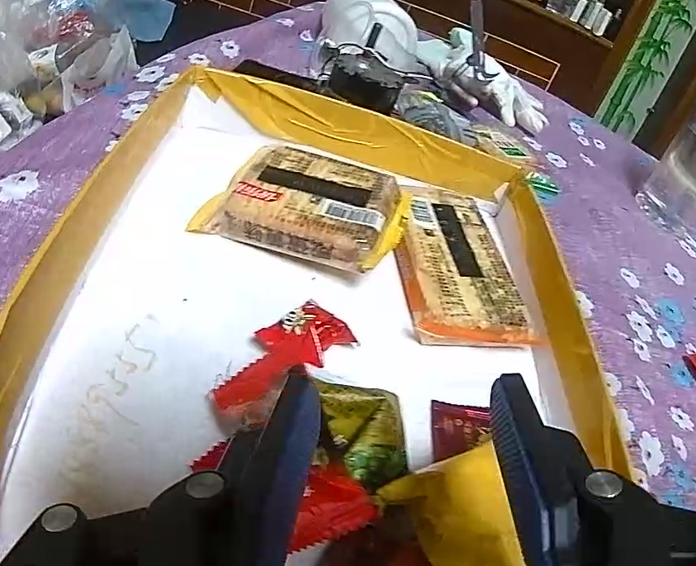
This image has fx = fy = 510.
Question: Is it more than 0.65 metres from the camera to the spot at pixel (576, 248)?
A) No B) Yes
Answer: A

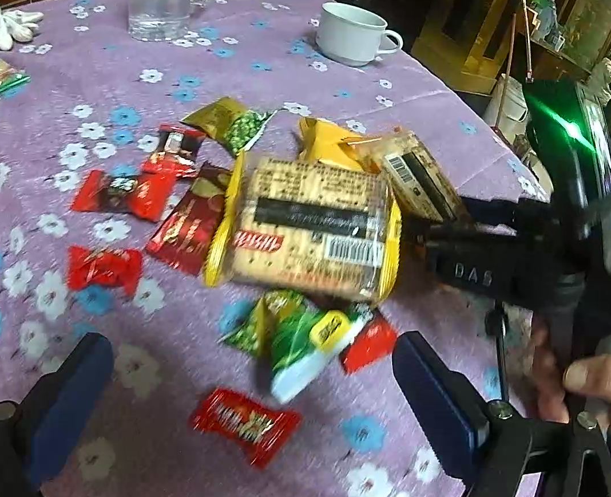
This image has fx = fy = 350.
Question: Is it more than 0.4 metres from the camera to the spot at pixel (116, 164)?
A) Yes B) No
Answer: B

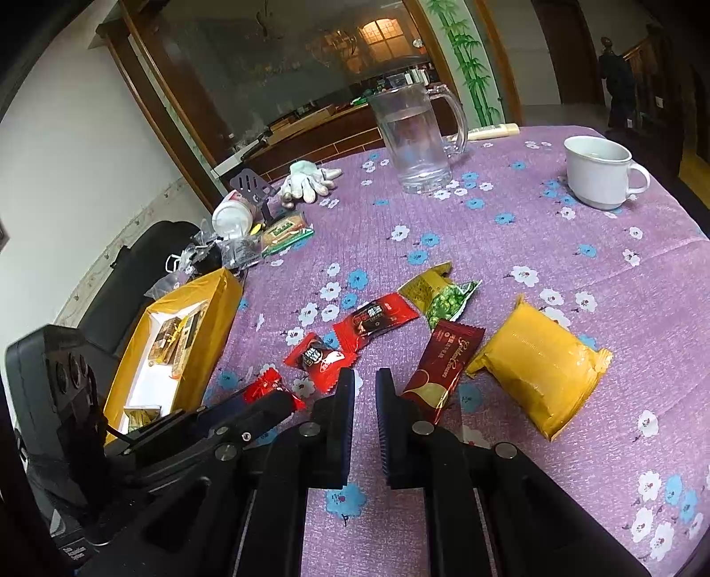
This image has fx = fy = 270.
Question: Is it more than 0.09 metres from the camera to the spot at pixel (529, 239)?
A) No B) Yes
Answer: B

